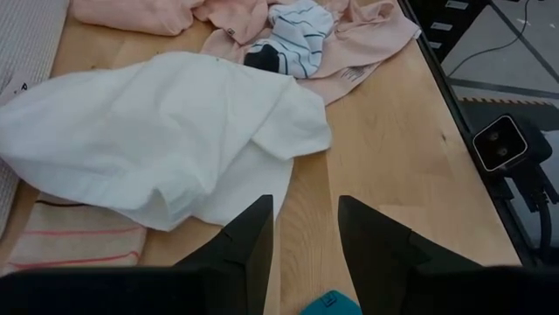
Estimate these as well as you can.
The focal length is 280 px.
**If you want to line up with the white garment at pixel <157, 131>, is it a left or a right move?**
left

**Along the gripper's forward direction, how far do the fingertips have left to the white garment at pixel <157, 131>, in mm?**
About 87 mm.

